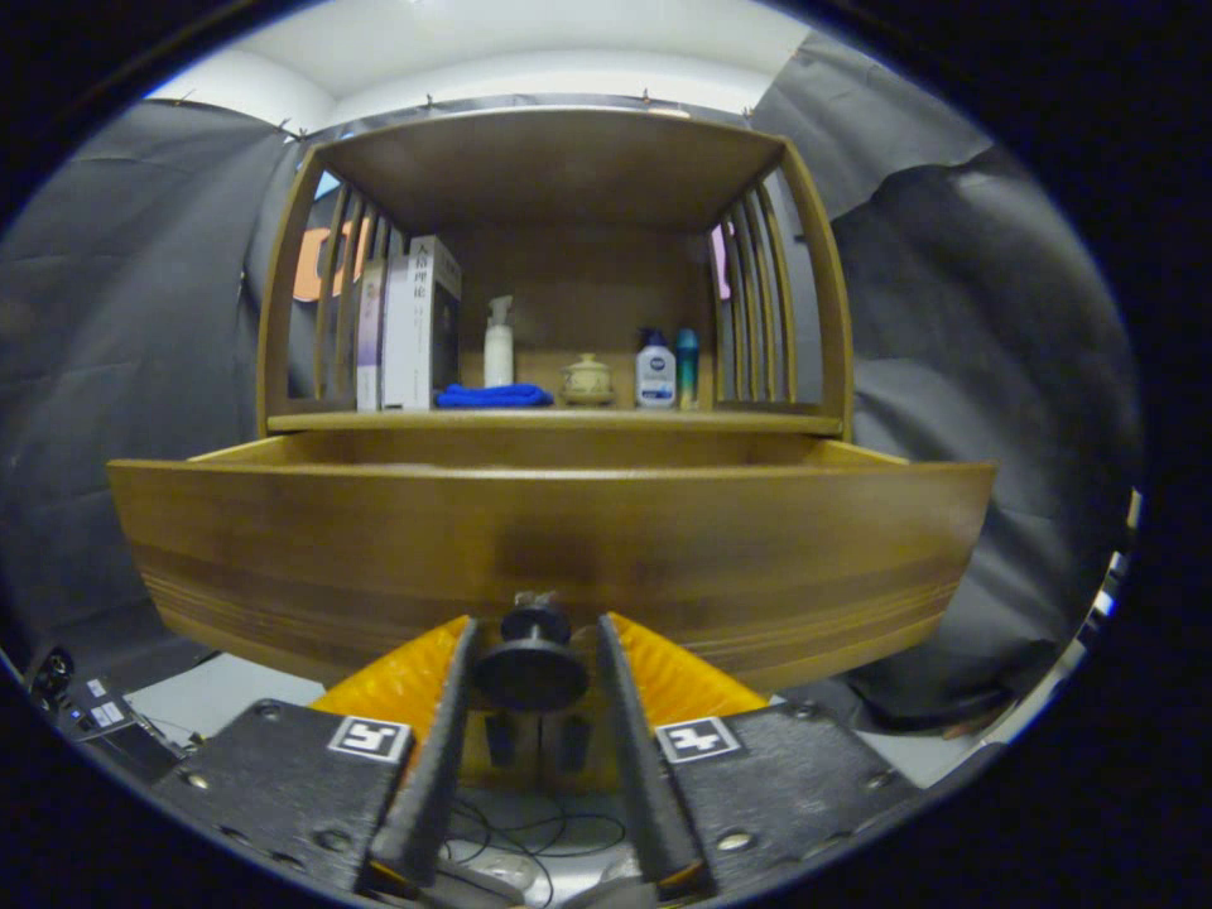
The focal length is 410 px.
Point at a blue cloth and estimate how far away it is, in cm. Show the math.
Location: (510, 395)
Edges: (439, 395), (551, 395)
Apparent span = 551 - 439 = 112 px
Physical span ≈ 14.4 cm
Distance = focal length · physical span / apparent span = 410 · 14.4 / 112 = 52.7 cm
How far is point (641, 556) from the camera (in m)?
0.145
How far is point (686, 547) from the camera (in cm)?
14.4
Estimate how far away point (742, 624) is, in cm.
15.1
